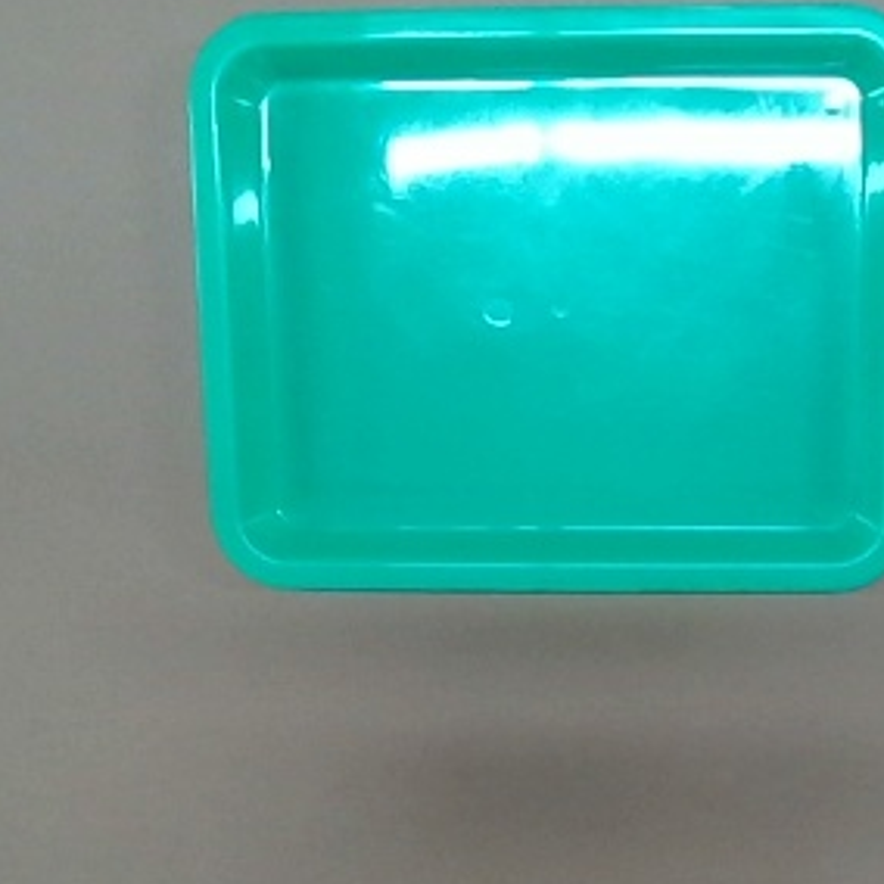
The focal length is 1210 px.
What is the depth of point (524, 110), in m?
0.563
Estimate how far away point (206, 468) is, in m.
0.569
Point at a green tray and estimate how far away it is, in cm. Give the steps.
Location: (564, 297)
Endpoints: (558, 7), (558, 589)
Size in the image = 589 - 7 = 582 px
True size ~ 26.5 cm
Depth = focal length * true size / size in the image = 1210 * 26.5 / 582 = 55.1 cm
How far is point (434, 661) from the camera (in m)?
0.608
